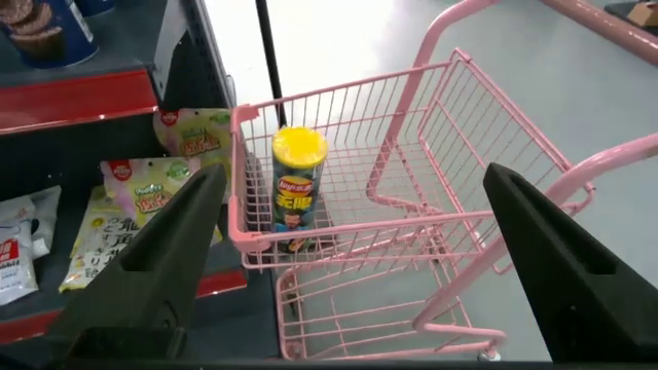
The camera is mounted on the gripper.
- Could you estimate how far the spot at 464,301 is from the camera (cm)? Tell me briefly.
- The spot at 464,301 appears at a camera distance of 115cm.
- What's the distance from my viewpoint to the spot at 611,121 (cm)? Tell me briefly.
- The z-distance from the camera to the spot at 611,121 is 180cm.
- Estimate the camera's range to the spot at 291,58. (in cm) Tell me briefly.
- In camera coordinates, the spot at 291,58 has a depth of 225cm.
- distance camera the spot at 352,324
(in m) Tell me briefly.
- Seen from the camera, the spot at 352,324 lies at a depth of 1.09m.
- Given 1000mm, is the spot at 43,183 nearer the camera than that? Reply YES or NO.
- YES
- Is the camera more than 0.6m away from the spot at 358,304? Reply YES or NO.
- YES
